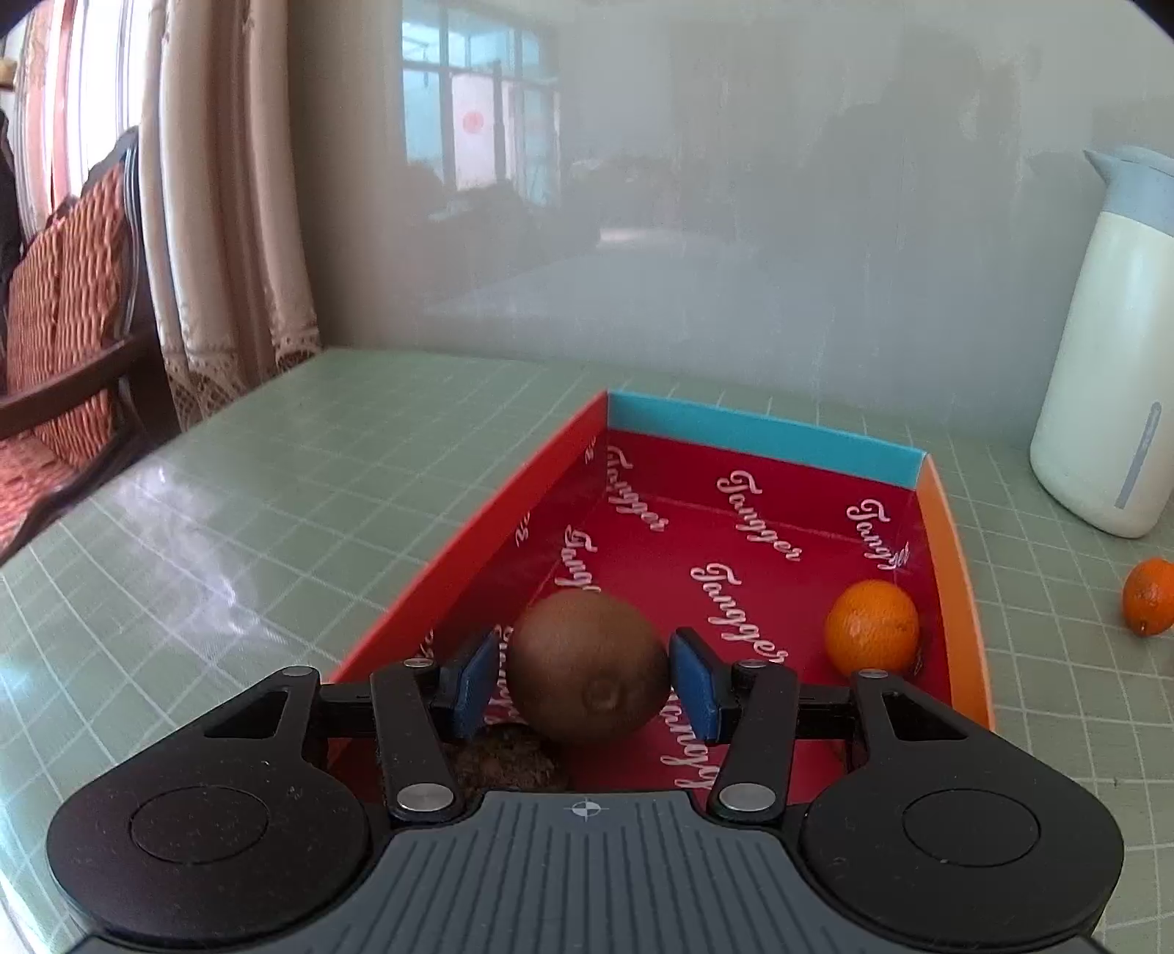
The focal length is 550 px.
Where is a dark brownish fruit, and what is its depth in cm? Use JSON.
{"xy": [585, 657], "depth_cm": 12.3}
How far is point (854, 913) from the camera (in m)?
0.04
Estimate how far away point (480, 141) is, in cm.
41.7
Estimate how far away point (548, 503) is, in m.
0.23
